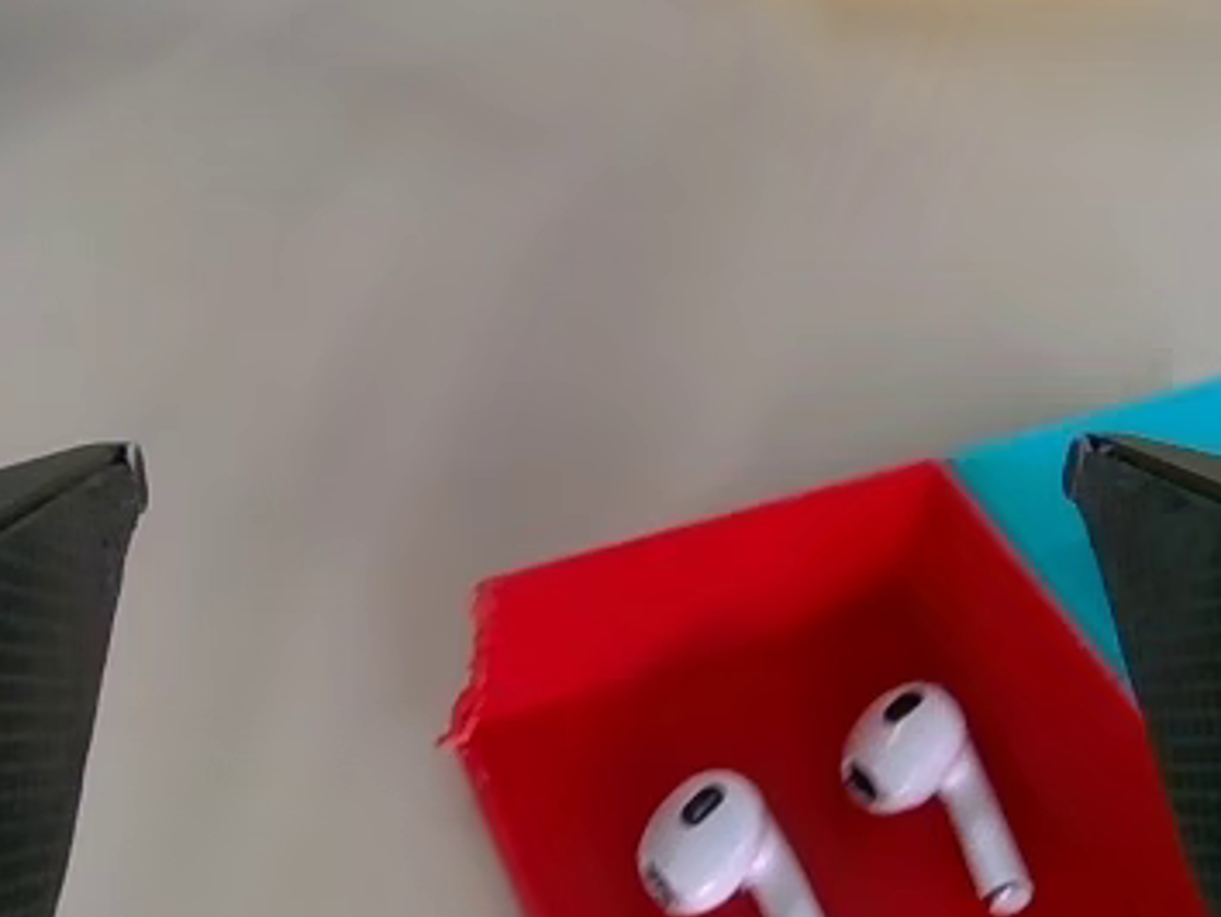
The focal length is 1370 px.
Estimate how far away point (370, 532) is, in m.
0.241
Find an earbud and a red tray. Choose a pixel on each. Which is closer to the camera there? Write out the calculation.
Earbud: pixel (905, 756), depth ≈ 19.5 cm
Red tray: pixel (729, 642), depth ≈ 21.7 cm
Compare the depths: 19.5 < 21.7
Answer: earbud
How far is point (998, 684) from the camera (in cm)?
20.9
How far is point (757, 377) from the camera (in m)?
0.277
